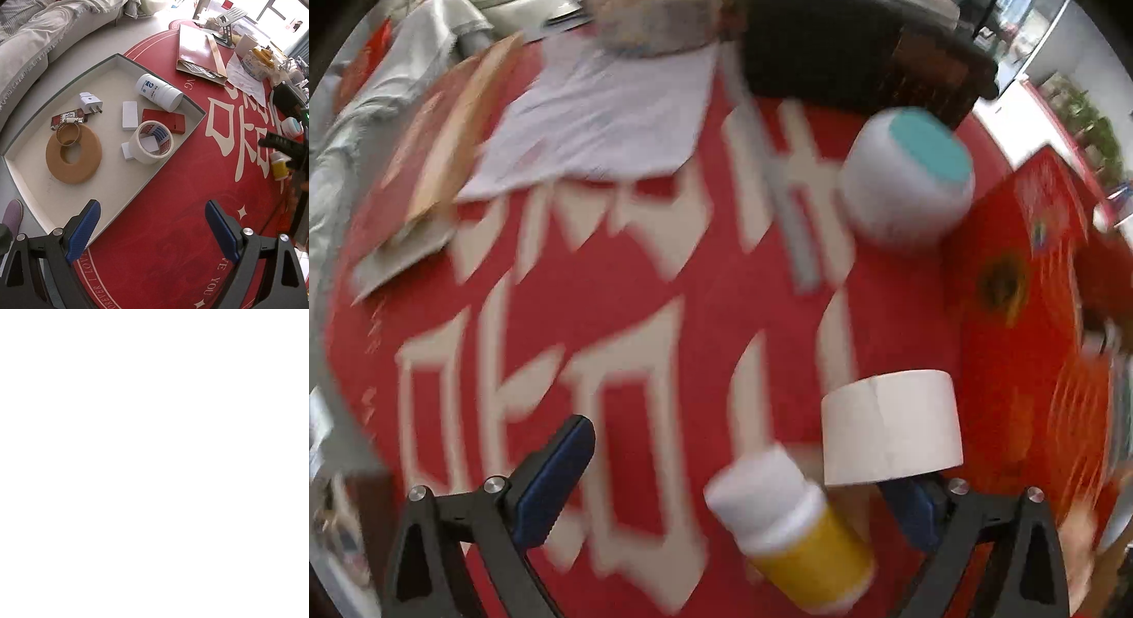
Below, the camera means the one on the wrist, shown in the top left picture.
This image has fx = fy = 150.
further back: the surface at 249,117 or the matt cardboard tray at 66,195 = surface at 249,117
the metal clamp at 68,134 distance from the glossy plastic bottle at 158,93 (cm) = 14.2
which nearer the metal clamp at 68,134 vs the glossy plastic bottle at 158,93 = metal clamp
